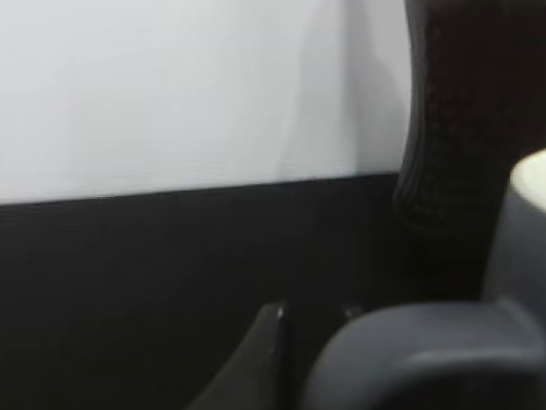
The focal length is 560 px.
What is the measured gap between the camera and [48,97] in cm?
24.3

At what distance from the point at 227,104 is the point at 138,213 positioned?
0.07m

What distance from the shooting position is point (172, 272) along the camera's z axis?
22.4 centimetres

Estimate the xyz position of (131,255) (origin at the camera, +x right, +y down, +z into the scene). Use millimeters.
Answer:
(-58, 21, 237)

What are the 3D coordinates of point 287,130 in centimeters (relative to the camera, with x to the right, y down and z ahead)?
(0.7, -3.4, 25.6)

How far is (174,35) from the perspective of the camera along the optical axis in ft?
0.77

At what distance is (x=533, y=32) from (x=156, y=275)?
0.15 m

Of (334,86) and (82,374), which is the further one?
(334,86)

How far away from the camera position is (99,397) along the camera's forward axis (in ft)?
0.56

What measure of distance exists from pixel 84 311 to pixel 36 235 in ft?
0.22

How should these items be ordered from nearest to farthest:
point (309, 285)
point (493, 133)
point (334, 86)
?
point (493, 133)
point (309, 285)
point (334, 86)

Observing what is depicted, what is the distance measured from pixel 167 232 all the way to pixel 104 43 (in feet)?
0.27

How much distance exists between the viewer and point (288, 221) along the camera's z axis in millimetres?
251

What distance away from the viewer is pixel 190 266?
0.23 m

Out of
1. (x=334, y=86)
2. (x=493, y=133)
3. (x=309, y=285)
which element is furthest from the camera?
(x=334, y=86)

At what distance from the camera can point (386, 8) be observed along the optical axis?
0.23m

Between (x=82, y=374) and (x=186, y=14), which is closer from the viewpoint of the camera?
(x=82, y=374)

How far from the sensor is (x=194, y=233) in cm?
24.9

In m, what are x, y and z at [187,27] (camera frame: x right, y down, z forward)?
(-0.035, -0.073, 0.232)

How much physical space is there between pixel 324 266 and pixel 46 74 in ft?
0.45

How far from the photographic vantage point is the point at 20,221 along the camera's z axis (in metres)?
0.27

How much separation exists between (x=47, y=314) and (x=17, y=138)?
85mm

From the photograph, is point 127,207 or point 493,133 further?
point 127,207
